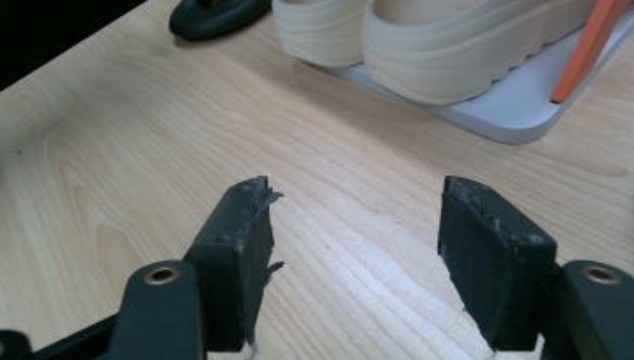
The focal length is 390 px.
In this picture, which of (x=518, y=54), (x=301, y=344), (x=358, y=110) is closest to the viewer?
(x=301, y=344)

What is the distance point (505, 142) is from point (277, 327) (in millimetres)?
165

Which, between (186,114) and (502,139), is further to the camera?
(186,114)

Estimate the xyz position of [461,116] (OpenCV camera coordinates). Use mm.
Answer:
(88, -39, 234)

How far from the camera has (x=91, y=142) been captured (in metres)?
0.342

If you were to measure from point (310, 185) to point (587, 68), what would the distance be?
173 mm

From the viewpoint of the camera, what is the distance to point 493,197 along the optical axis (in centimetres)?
8.7

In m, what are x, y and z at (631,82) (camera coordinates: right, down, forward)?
(0.189, -0.058, 0.226)

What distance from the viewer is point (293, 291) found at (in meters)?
0.202

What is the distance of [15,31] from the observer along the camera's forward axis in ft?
1.558

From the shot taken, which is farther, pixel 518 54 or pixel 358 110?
pixel 358 110

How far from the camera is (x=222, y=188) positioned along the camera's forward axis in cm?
26.3

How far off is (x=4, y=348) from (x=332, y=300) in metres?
0.152

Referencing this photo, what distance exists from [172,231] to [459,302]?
0.585ft

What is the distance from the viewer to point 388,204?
0.219 meters

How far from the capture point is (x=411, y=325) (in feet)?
0.576

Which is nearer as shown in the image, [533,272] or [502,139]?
[533,272]

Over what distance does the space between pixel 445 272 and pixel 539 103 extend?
11.6 centimetres

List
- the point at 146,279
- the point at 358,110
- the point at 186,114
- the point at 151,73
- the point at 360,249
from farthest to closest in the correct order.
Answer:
the point at 151,73 > the point at 186,114 > the point at 358,110 > the point at 360,249 > the point at 146,279

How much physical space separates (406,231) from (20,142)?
1.244 ft

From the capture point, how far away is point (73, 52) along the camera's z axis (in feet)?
1.553

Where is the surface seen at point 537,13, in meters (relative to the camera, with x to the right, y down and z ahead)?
(0.128, -0.096, 0.220)

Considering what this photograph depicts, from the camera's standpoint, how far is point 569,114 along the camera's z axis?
0.735 ft
